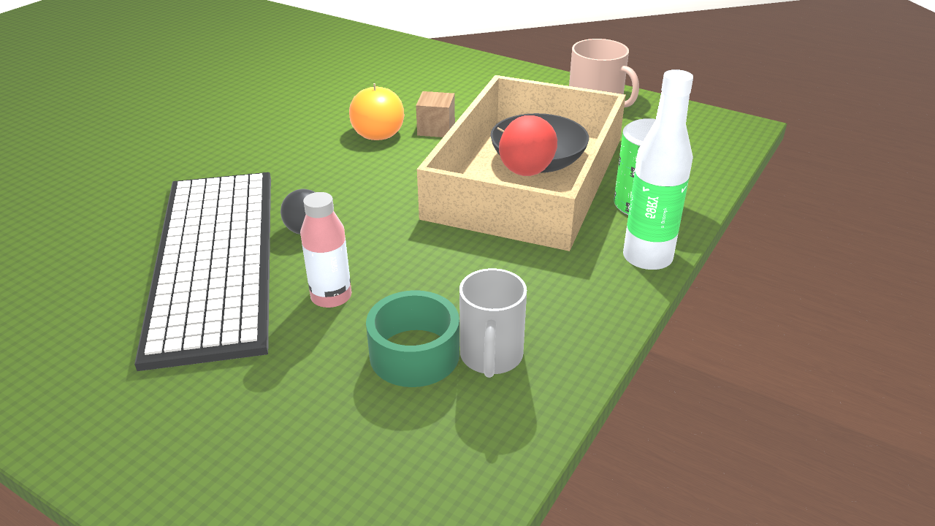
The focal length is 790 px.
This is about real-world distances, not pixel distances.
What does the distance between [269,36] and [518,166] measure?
764 mm

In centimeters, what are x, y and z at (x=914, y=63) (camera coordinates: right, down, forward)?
(207.8, -92.6, 366.0)

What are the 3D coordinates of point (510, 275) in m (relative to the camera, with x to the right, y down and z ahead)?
(0.043, 0.012, 0.790)

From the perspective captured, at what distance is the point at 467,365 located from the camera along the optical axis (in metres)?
0.804

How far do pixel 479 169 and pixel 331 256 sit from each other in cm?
34.4

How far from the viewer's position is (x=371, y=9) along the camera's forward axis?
148.08 inches

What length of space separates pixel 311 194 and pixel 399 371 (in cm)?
21.1

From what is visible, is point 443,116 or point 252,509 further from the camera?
point 443,116

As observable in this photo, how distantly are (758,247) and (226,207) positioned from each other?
1938mm

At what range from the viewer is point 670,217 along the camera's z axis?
2.917 ft

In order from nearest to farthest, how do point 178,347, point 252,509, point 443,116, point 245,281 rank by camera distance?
point 252,509 → point 178,347 → point 245,281 → point 443,116

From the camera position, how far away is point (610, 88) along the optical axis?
48.00 inches

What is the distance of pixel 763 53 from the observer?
376.0cm

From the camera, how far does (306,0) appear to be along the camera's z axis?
3.655m

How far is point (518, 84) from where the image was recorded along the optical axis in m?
1.182

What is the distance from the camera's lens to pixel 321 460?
27.87 inches

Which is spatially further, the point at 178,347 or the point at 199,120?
the point at 199,120
